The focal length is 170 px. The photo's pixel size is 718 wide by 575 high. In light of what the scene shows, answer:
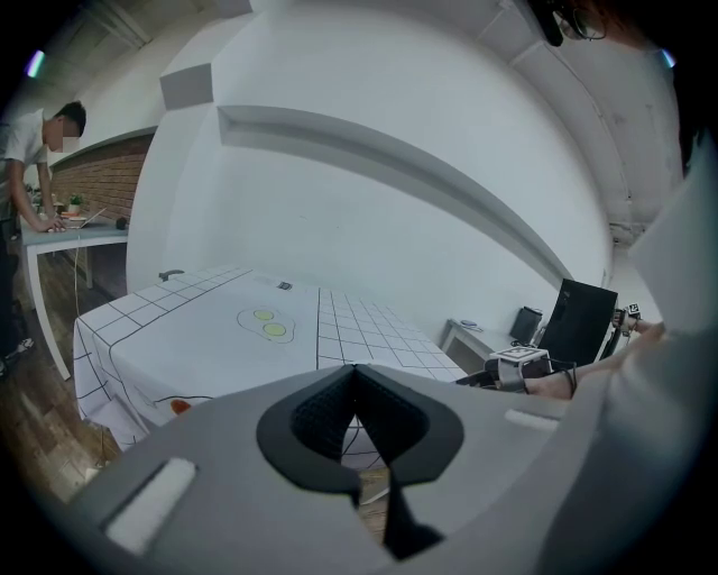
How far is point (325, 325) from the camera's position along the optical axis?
0.40 meters

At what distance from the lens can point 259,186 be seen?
609 millimetres

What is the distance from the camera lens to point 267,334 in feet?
0.92

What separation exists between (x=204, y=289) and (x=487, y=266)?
1.23m

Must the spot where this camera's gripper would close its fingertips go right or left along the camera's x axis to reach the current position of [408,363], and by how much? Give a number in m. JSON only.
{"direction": "right", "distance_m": 0.098}

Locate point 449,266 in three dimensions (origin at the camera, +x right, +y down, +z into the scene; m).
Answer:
(0.457, -0.095, 0.801)

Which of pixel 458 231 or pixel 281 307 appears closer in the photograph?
pixel 281 307

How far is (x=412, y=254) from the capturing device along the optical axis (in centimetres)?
76.3

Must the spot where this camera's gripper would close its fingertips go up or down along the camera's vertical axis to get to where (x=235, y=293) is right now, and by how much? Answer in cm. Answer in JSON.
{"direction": "up", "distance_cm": 3.2}

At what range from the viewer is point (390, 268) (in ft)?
2.52

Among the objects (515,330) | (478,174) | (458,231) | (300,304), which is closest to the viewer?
(300,304)

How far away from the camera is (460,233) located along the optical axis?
2.505 feet

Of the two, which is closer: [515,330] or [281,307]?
[281,307]

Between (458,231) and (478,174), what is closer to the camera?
(478,174)

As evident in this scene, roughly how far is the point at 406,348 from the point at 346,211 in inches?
22.75

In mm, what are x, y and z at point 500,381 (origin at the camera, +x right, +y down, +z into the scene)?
(168, 114, 150)

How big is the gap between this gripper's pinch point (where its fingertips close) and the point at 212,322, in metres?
0.30

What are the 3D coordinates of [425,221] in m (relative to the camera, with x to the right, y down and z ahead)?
(0.307, -0.297, 0.731)

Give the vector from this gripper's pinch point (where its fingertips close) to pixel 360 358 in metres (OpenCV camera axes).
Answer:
(-0.006, 0.087, 0.197)

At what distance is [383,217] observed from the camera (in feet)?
2.32

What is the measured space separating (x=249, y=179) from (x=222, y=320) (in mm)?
669

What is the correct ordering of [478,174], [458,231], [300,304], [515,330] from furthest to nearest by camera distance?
[515,330] > [458,231] > [478,174] > [300,304]

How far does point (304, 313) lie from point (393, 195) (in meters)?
0.61

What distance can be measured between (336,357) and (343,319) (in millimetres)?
182

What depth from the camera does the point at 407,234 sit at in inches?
29.01

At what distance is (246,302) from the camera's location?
1.185 ft

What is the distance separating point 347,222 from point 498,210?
2.610 feet
